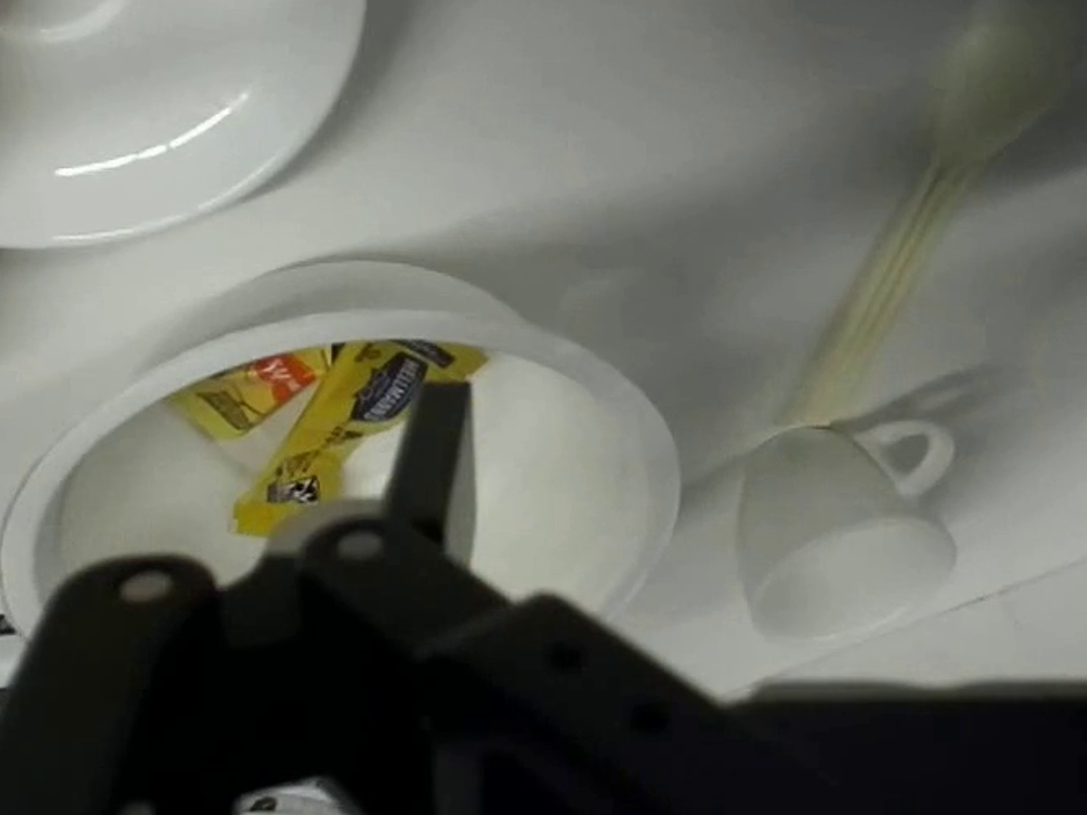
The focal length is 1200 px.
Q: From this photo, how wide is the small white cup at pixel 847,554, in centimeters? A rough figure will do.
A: Close to 6 centimeters.
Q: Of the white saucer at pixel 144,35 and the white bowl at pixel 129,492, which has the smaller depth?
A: The white saucer is the nearer one.
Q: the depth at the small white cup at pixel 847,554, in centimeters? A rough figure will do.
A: Around 35 centimeters.
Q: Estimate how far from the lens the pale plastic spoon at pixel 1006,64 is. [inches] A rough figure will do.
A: Maybe 12 inches.
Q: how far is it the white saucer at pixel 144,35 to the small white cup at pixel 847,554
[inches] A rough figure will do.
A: roughly 9 inches
